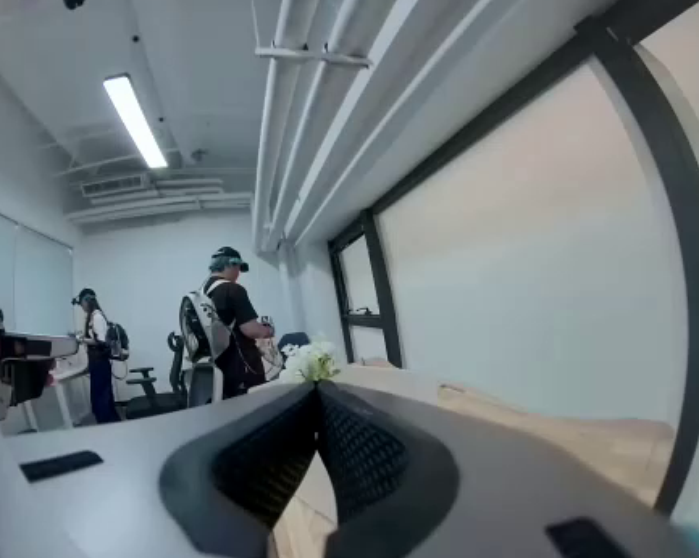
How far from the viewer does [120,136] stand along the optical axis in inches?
65.11

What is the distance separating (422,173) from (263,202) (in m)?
1.188

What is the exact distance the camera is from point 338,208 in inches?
67.56

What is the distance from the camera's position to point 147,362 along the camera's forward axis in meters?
2.529

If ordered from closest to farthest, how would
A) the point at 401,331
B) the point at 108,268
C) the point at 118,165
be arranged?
the point at 401,331 → the point at 118,165 → the point at 108,268

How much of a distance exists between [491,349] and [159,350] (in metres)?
3.568

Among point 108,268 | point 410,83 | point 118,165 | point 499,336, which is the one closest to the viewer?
point 410,83

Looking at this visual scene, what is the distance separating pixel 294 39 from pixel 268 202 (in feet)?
4.286

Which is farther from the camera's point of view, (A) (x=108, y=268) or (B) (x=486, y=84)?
(A) (x=108, y=268)

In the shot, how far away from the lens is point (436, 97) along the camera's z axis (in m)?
0.736

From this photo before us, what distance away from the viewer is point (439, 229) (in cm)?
128.0

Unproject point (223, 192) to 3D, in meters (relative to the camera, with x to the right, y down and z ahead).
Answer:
(-1.642, -1.135, 2.830)

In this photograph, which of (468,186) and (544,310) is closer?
(544,310)

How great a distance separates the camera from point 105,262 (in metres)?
2.437

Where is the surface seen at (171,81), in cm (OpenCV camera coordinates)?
(-151.5, -173.9, 141.9)

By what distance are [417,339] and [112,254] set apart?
3913 mm

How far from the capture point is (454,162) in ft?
3.601

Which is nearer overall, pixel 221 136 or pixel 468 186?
pixel 468 186

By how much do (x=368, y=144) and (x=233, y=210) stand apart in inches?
108.01

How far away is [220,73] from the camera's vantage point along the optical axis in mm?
1532

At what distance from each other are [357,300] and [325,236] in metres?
0.719

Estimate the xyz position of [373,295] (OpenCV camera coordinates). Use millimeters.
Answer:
(204, 144, 2062)

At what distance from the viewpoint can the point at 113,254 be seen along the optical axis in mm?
2498
